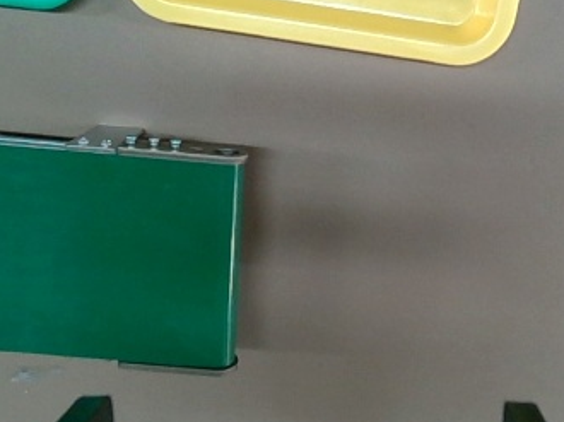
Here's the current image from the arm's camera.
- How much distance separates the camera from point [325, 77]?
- 0.475 meters.
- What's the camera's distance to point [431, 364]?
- 0.543 meters.
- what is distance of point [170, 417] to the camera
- 0.584 meters.
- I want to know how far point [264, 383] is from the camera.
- 0.564 meters.
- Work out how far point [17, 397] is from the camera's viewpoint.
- 0.591 meters.
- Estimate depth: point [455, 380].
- 0.546 meters.
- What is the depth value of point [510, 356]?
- 0.534 meters.
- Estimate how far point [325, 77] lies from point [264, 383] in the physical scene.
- 0.260 meters.
